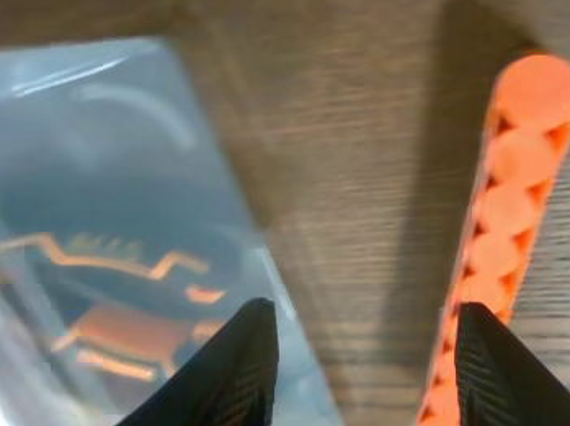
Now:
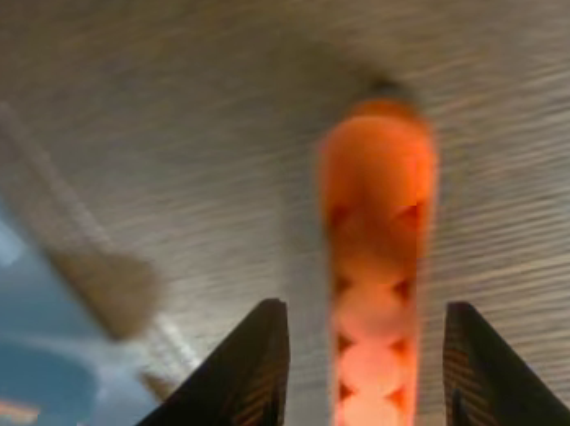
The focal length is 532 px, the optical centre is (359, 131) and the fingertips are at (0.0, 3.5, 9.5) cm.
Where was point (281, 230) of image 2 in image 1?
[421, 151]
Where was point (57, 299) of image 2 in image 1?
[223, 183]
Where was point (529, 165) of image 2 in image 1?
out of view
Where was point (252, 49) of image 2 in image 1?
[435, 3]
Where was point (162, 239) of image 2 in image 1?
[321, 146]
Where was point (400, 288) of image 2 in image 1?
[534, 190]
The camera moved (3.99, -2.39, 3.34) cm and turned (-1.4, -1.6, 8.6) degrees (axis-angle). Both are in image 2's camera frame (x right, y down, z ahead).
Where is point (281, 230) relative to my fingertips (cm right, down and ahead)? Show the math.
Same point in image 1: (421, 151)
Lens distortion: small
With the camera's turn undone = (421, 151) rotated by (1.4, 1.6, -8.6) degrees = (437, 127)
Parallax in x = 437 - 281 = 156 px
Pixels from centre = 437 - 359 = 78 px
Depth = (focal length * move right - pixels from centre * move ahead) / parallax = (532 * 3.99 - 78 * 3.34) / 156 = (2122.68 - 260.52) / 156 = 1862.16 / 156 = 11.9 cm
Right of the camera = (x - centre x) * depth / focal length = (281 - 359) * 11.9 / 532 = -1.7 cm
Down from the camera = (y - centre y) * depth / focal length = (230 - 131) * 11.9 / 532 = 2.2 cm
Offset = (right, down, depth) - fingertips = (-1.7, 2.2, 11.9) - (0.0, 3.5, 9.5) = (-1.7, -1.3, 2.4) cm
Between the fingers? no
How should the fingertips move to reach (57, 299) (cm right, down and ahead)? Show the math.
Same point in image 1: (223, 183)
Lens distortion: small
With the camera's turn undone = (223, 183) rotated by (1.4, 1.6, -8.6) degrees = (247, 188)
Parallax in x = 247 - 57 = 190 px
Pixels from centre = 247 - 359 = -112 px
Depth = (focal length * move right - pixels from centre * move ahead) / parallax = (532 * 3.99 - (-112) * 3.34) / 190 = (2122.68 - (-374.08)) / 190 = 2496.76 / 190 = 13.1 cm
Right of the camera = (x - centre x) * depth / focal length = (57 - 359) * 13.1 / 532 = -7.4 cm
Down from the camera = (y - centre y) * depth / focal length = (299 - 131) * 13.1 / 532 = 4.1 cm
Offset = (right, down, depth) - fingertips = (-7.4, 4.1, 13.1) - (0.0, 3.5, 9.5) = (-7.4, 0.6, 3.6) cm
Between the fingers? no
